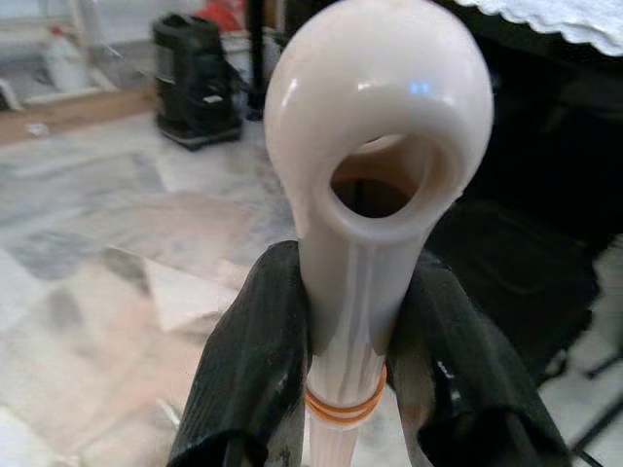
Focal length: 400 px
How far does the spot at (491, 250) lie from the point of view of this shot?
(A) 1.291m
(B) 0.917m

(B) 0.917m

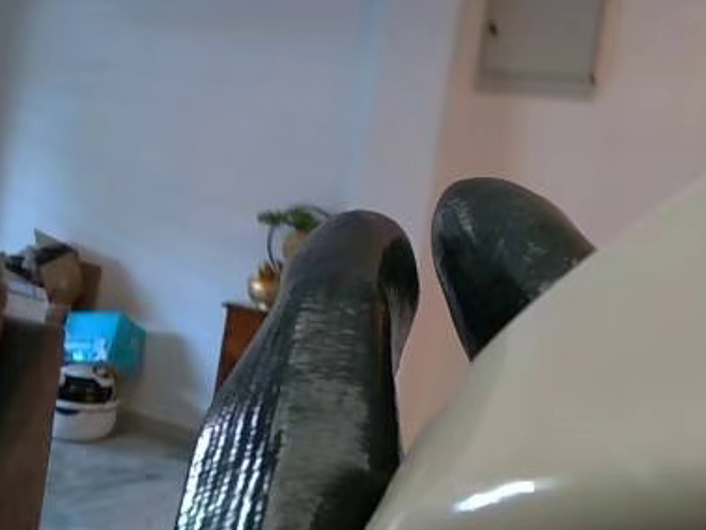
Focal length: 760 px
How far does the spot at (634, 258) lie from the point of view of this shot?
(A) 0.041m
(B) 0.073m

(B) 0.073m

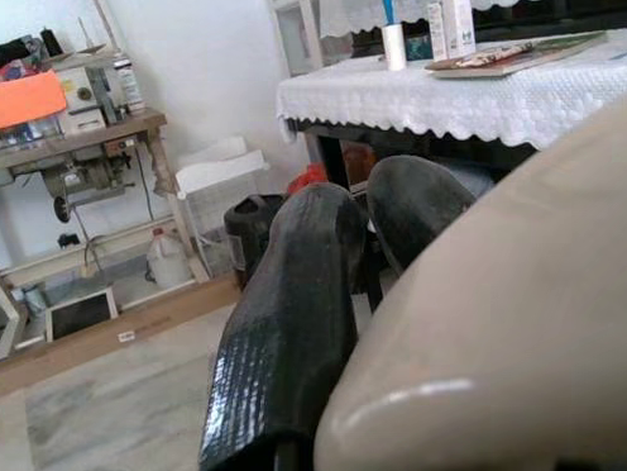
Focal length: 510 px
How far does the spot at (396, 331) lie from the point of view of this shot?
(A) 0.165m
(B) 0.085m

(B) 0.085m

